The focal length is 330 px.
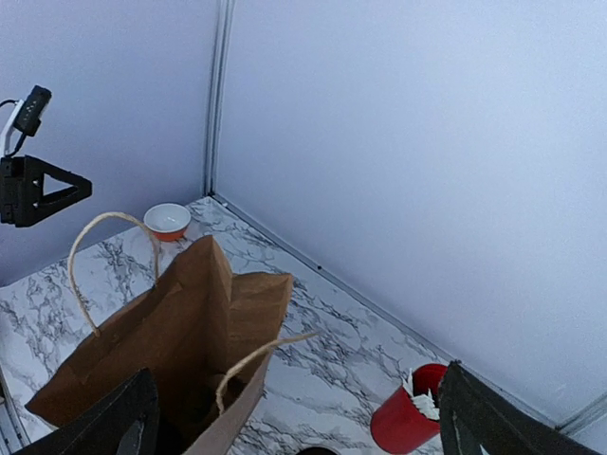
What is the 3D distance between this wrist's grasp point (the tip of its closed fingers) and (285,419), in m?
0.474

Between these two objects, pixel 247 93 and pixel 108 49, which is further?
pixel 247 93

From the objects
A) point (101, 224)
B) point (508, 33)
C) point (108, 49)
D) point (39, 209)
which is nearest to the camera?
point (39, 209)

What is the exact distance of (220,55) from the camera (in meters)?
0.770

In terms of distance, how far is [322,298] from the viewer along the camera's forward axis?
2.368 feet

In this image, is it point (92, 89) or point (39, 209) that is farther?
point (92, 89)

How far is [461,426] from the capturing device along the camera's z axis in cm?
7.7

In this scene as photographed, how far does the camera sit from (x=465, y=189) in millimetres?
522

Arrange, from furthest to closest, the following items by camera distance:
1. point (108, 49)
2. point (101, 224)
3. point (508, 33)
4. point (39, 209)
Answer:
point (101, 224) > point (108, 49) > point (508, 33) > point (39, 209)

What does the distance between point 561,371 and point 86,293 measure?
3.331ft

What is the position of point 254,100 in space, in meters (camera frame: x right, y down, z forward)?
(-0.101, -0.307, 0.768)

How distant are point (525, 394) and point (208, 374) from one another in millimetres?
680

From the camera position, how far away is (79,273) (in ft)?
2.058

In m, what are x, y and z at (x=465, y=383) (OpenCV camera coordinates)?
(0.048, 0.045, 0.077)

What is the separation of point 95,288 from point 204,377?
33.8 centimetres

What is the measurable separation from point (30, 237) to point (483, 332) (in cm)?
104.1

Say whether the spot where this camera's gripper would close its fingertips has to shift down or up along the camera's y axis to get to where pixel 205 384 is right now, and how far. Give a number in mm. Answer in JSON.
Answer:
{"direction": "down", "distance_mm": 201}

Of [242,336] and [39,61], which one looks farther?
[39,61]

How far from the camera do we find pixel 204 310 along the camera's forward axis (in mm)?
388

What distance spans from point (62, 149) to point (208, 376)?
566 mm

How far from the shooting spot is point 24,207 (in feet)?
0.754

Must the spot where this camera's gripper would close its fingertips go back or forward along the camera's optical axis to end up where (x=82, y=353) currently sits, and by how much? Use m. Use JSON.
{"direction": "forward", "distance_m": 0.127}

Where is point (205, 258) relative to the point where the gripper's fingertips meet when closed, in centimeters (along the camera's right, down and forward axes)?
(-10.1, -1.5, 25.8)

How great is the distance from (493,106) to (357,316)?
50.2cm

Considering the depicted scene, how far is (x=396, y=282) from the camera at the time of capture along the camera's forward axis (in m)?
0.689

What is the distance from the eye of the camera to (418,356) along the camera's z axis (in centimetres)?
62.4

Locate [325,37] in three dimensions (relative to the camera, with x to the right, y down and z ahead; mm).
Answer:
(61, -377, 583)
